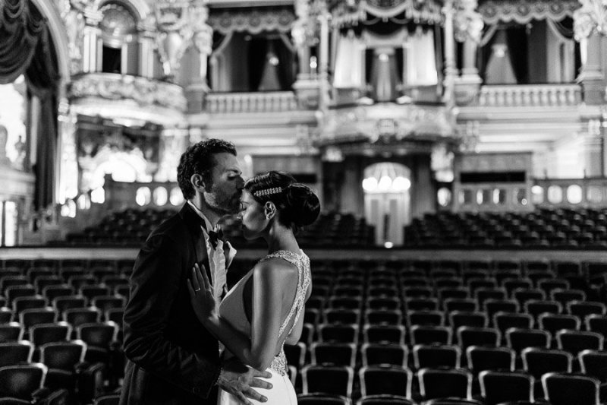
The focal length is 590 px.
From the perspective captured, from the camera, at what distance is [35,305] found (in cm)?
565

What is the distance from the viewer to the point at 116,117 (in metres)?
14.0

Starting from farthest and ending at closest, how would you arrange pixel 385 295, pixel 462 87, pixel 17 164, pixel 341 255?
pixel 462 87
pixel 17 164
pixel 341 255
pixel 385 295

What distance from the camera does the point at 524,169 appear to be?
1386cm

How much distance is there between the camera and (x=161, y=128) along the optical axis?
15234 millimetres

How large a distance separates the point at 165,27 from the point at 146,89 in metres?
2.32

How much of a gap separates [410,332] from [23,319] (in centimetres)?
331

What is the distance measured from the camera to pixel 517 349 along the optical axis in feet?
15.3

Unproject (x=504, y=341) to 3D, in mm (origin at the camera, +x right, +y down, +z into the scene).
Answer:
(1783, 1233, 5238)

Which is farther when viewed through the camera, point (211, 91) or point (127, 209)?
point (211, 91)

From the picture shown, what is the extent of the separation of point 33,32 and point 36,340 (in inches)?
308

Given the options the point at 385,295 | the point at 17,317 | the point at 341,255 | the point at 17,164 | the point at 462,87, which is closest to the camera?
the point at 17,317

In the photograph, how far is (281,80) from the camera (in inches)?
656

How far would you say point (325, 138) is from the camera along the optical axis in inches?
535

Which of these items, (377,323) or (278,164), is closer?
(377,323)

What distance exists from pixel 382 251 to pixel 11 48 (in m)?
6.91

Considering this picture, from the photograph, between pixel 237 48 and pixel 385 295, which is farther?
pixel 237 48

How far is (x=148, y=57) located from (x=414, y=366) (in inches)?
498

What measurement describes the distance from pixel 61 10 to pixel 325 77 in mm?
6130

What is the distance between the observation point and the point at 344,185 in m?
15.0

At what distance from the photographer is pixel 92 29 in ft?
45.6

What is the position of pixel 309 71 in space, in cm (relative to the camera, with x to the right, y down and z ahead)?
(16, -333, 1504)

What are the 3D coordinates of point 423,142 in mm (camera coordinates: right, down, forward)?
(2690, -1341, 13188)
